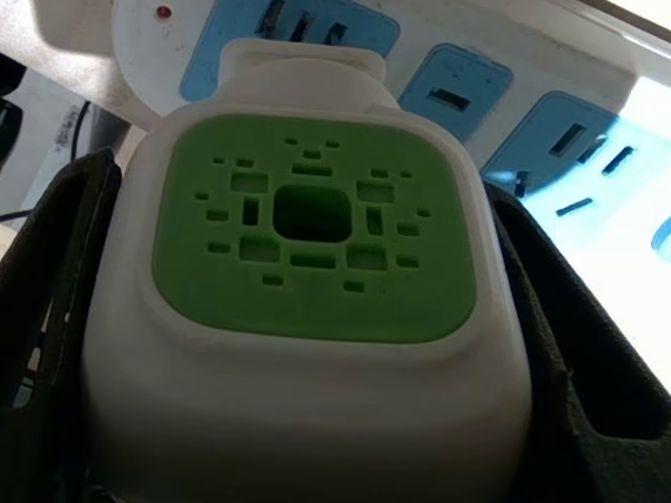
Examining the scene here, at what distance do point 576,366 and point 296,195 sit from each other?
3.8 centimetres

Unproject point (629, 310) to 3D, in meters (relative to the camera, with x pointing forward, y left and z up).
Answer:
(0.248, -0.087, -0.018)

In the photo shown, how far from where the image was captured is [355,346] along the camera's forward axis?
0.266 feet

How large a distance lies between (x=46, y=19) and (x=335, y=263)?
0.134 metres

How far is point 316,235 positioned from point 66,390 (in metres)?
0.035

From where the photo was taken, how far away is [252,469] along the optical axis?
0.257 feet

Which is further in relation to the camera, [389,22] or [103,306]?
[389,22]

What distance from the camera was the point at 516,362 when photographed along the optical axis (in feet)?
0.282

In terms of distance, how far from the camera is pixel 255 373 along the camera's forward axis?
0.078 m

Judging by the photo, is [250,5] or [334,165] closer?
[334,165]

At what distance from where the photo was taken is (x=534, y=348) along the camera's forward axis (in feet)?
0.306

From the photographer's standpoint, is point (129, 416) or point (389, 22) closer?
point (129, 416)

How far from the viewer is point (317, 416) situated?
3.08 inches

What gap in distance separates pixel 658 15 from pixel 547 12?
1.35 inches

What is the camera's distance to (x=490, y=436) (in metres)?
0.082

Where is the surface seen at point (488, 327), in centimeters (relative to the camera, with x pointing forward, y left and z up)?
(8.5, -1.6, -0.8)

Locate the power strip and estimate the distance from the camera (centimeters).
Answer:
(500,96), 16.6 centimeters

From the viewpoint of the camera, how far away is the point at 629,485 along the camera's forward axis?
0.076 metres
